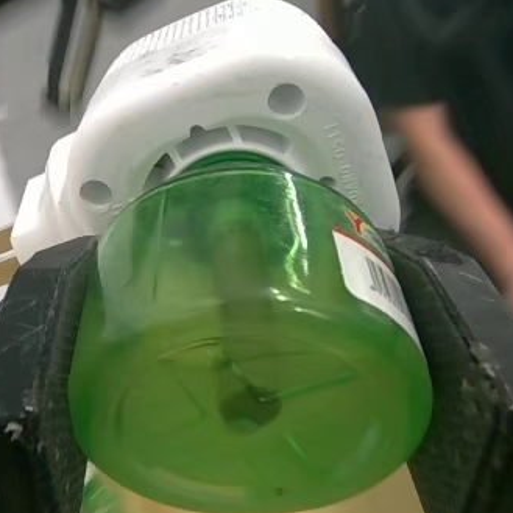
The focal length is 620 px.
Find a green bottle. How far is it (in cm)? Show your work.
Pixel: (250, 379)
Endpoints: (85, 307), (428, 373)
Size in the image = √((428 - 85)² + (373 - 307)²) = 349 px
Physical size ≈ 4.3 cm
Depth = focal length · physical size / size in the image = 620 · 4.3 / 349 = 7.6 cm
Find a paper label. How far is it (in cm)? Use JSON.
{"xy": [371, 281], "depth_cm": 7.3}
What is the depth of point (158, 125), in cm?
9.9
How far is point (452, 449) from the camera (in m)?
0.071
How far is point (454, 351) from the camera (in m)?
0.069
